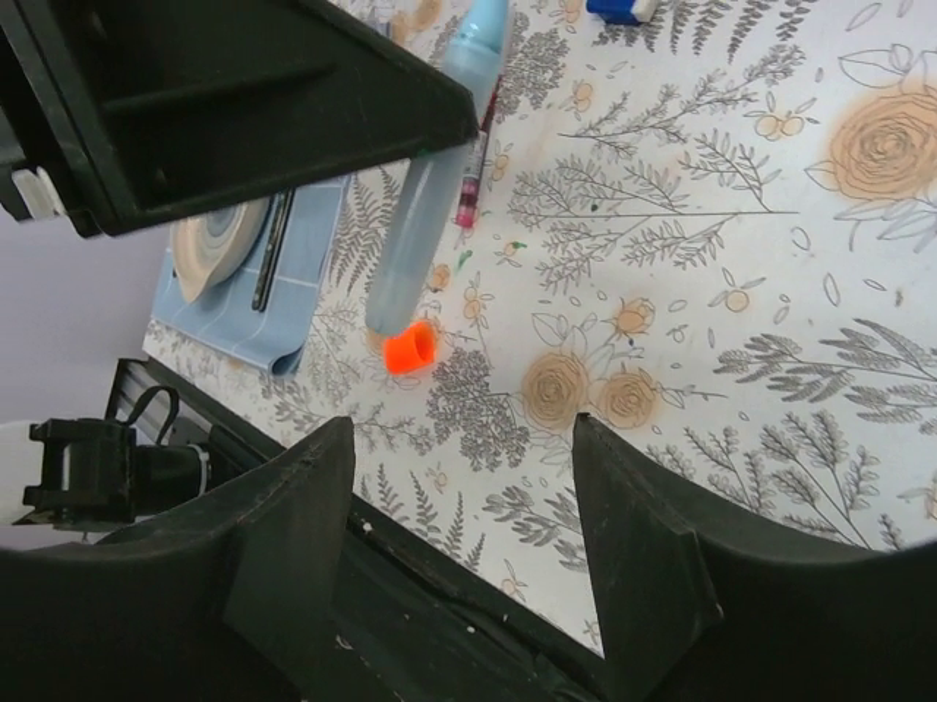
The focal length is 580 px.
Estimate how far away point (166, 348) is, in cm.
66.3
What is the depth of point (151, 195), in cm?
12.1
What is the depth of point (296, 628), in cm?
9.9
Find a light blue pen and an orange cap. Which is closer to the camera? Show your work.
Light blue pen: at (476, 47), depth ≈ 13.7 cm
Orange cap: at (407, 351), depth ≈ 35.6 cm
Compare the depths: 13.7 < 35.6
Closer: light blue pen
